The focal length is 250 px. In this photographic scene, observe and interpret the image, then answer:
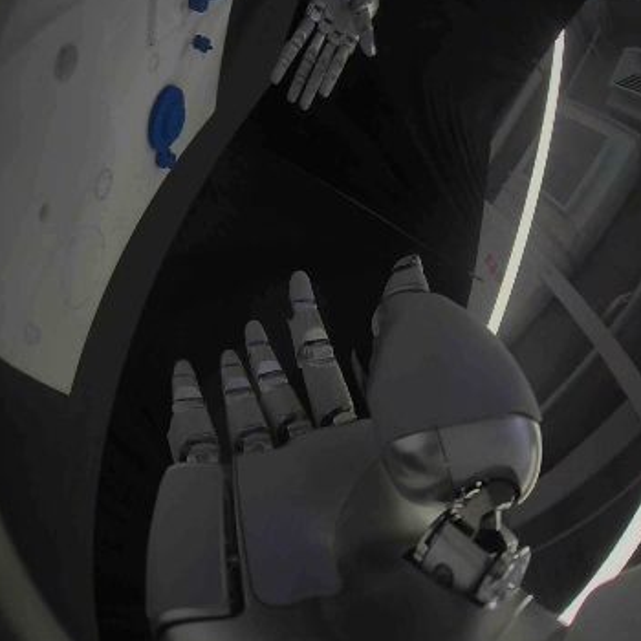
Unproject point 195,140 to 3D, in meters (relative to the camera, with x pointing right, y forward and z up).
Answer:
(-0.212, 0.330, 0.223)

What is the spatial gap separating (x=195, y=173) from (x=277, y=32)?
1.142 feet

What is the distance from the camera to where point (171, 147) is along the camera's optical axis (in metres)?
0.271

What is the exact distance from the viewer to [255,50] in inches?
14.62

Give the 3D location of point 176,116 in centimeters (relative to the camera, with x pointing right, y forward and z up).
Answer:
(-17.4, 21.9, 17.8)

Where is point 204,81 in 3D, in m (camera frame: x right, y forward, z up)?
(-0.179, 0.265, 0.261)

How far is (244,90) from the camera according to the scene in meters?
0.431

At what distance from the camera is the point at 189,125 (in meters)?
0.290

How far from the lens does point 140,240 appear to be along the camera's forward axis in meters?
0.279

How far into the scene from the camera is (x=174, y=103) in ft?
0.680

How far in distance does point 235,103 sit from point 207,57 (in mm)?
199

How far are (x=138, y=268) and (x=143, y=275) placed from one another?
0.026 m

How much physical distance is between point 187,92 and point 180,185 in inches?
5.21

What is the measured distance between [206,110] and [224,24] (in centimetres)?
11.7

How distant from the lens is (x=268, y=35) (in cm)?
38.7

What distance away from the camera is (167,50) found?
16.1 centimetres

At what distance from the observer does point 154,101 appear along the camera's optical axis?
0.616 feet
